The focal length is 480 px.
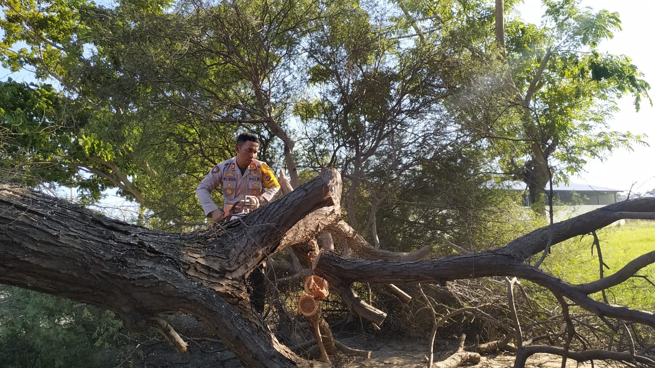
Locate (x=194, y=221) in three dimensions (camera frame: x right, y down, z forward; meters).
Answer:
(-2.02, 0.56, 7.28)

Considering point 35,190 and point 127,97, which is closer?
point 35,190

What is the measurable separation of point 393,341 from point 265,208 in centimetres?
395

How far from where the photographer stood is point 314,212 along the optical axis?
4359 mm

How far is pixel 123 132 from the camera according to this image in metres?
7.14

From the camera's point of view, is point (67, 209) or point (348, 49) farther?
point (348, 49)

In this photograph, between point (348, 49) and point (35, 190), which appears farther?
point (348, 49)

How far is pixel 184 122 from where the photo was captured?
709cm

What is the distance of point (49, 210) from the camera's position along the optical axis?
8.68 feet

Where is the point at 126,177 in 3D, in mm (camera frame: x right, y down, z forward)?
(-5363, -170, 12750)

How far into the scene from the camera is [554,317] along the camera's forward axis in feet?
15.0

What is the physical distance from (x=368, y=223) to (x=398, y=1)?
334cm

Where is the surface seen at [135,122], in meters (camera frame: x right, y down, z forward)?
(-2.70, -0.86, 6.72)

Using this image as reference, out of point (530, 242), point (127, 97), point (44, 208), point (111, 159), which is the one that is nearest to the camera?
point (44, 208)

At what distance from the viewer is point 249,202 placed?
4137 mm

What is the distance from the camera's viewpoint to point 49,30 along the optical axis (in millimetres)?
10758

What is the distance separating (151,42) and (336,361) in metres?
4.59

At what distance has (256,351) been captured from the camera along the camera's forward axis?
301cm

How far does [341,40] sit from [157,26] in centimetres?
253

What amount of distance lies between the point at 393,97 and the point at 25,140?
281 inches

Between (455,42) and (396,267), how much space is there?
418 centimetres

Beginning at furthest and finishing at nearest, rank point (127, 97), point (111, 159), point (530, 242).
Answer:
point (111, 159) > point (127, 97) > point (530, 242)

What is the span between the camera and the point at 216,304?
2973mm
